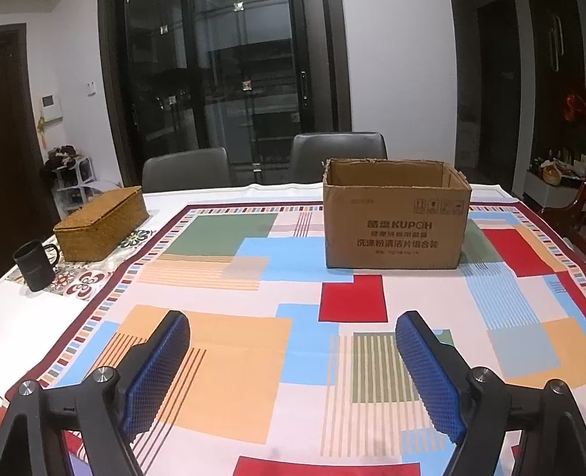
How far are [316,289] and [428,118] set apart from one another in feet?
4.389

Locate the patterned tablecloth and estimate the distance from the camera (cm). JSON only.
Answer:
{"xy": [228, 365], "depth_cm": 33.5}

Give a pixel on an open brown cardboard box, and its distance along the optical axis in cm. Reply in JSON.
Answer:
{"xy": [395, 220], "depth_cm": 42.9}

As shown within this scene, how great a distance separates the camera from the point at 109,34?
1.360 meters

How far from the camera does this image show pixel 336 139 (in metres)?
1.090

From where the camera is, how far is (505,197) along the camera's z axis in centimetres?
71.0

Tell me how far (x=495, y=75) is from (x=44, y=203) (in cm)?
440.0

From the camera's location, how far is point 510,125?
2257 mm

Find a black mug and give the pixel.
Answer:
(35,266)

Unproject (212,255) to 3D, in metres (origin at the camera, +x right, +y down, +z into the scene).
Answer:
(-0.157, 0.035, 0.570)

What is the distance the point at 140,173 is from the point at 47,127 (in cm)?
89.8

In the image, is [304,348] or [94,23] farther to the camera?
[94,23]

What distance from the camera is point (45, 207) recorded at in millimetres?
1650

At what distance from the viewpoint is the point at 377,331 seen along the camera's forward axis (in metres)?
0.364

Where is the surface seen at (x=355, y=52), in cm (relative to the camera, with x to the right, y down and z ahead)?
(31.6, -92.8, 126.7)

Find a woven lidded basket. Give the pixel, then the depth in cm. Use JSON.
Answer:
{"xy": [102, 222], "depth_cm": 58.8}

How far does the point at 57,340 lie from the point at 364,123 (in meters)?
1.533

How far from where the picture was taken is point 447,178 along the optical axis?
1.611 feet

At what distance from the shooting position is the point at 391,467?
20.2 cm

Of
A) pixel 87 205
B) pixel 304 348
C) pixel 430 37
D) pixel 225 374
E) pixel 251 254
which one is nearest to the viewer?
pixel 225 374

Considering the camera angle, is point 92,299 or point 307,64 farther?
point 307,64
